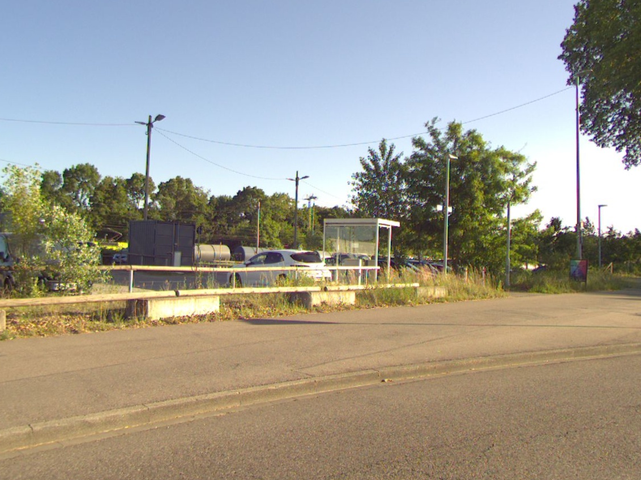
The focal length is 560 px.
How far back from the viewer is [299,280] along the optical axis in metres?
12.8

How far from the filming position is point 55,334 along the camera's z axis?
292 inches

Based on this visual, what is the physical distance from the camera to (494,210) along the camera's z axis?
918 inches

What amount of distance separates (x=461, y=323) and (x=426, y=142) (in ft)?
49.5

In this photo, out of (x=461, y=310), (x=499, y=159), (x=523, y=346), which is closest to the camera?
(x=523, y=346)

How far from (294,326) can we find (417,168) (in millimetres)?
16160

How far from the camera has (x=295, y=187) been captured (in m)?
48.8

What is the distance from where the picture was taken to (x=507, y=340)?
901cm

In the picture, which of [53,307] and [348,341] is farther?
[53,307]

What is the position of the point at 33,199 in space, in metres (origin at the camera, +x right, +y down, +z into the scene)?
(-5.85, -0.79, 10.81)

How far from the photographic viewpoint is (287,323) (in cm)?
953

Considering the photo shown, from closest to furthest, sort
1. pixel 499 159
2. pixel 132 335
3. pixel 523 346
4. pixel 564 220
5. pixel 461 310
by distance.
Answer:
1. pixel 132 335
2. pixel 523 346
3. pixel 461 310
4. pixel 499 159
5. pixel 564 220

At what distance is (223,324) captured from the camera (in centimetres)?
903

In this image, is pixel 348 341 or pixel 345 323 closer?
pixel 348 341

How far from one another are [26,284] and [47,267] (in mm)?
513

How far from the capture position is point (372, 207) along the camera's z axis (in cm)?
2377

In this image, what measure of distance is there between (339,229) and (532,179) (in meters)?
8.97

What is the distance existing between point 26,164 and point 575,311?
1219cm

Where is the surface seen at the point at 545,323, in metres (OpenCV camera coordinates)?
(4.18, 1.51, 11.04)

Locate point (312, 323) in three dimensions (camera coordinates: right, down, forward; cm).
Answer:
(-16, 139, 973)

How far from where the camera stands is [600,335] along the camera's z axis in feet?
32.8

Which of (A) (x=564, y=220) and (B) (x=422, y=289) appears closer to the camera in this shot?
(B) (x=422, y=289)

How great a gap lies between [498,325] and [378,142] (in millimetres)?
15532
